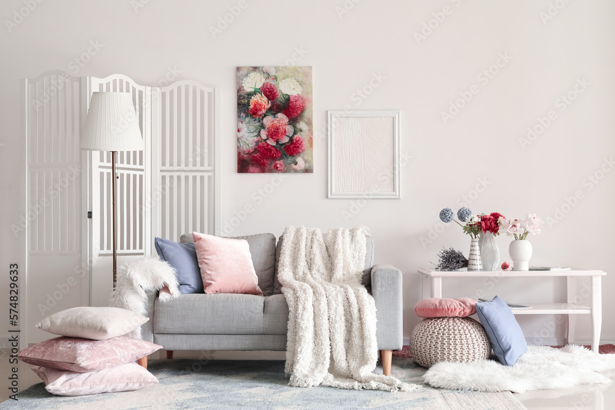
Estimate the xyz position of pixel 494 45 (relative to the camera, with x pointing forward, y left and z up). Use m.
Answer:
(3.99, -1.43, 1.22)

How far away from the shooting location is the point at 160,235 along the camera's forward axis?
12.7 feet

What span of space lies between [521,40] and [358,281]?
91.7 inches

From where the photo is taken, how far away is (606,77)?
396 cm

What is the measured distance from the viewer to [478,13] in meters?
3.99

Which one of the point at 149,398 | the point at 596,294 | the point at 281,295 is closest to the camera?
the point at 149,398

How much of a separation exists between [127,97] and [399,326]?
2240mm

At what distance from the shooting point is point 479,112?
3986 millimetres

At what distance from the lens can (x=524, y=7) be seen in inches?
157

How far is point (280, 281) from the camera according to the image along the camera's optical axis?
3.24m

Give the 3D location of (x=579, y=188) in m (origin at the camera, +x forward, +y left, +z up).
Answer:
(3.97, -2.07, 0.13)

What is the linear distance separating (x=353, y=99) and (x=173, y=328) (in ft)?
7.12

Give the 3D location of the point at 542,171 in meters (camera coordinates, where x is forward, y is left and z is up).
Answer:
(3.98, -1.79, 0.26)

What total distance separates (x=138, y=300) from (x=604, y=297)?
336 cm

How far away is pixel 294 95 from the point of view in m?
3.98

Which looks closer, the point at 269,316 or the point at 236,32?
the point at 269,316

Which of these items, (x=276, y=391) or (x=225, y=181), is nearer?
(x=276, y=391)

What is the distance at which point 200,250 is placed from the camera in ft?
10.6

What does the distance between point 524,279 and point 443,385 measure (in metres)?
1.63

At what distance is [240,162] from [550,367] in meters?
2.48

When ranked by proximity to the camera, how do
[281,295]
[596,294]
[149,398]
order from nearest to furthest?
[149,398], [281,295], [596,294]

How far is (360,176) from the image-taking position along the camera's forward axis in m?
3.98

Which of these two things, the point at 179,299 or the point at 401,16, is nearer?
the point at 179,299
